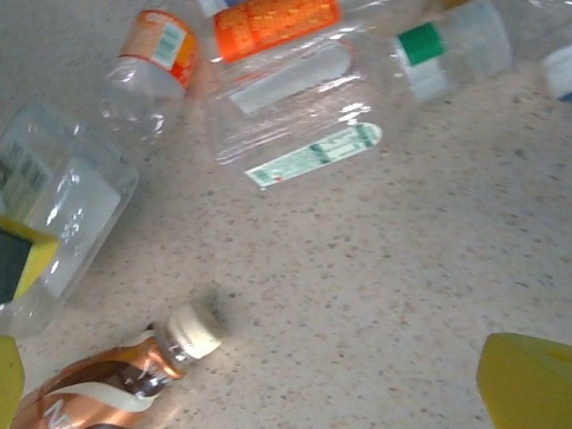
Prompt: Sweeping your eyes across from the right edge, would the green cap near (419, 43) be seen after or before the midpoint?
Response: before

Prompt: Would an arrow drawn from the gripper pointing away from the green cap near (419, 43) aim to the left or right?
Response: left

